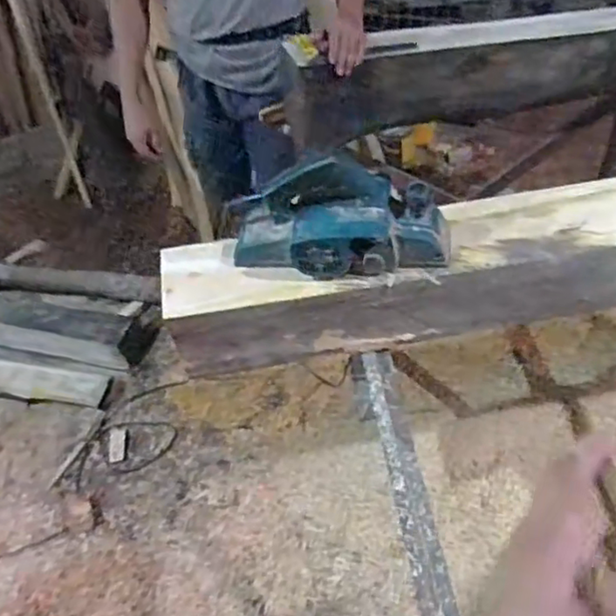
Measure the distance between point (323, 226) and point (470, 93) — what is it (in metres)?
0.724

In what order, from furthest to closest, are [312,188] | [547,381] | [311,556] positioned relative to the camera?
1. [547,381]
2. [311,556]
3. [312,188]

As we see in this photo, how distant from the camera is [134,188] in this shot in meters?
2.734

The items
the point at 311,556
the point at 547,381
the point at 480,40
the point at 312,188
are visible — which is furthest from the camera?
the point at 547,381

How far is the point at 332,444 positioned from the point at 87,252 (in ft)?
4.591

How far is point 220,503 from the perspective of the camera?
5.680ft

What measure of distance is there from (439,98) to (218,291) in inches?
30.49

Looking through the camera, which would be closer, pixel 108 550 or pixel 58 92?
pixel 108 550

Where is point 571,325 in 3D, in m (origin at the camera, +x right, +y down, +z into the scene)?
(0.888, 0.065, 1.876)

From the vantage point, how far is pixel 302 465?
175.8 cm

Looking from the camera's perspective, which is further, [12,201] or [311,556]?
[12,201]

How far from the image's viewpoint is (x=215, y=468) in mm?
1797

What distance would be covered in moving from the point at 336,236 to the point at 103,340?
1454 mm

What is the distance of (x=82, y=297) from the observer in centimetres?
221.6

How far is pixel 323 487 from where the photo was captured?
5.558 ft

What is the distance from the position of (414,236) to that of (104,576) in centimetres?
129.1

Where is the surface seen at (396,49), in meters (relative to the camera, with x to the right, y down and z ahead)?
(0.207, -0.530, 1.342)

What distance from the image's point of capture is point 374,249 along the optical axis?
3.018 ft

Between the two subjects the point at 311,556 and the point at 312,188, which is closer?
the point at 312,188

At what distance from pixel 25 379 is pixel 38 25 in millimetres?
1328

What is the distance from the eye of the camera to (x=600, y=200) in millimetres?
963

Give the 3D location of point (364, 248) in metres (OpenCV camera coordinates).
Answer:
(0.095, -0.081, 0.915)

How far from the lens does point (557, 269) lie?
93.1cm
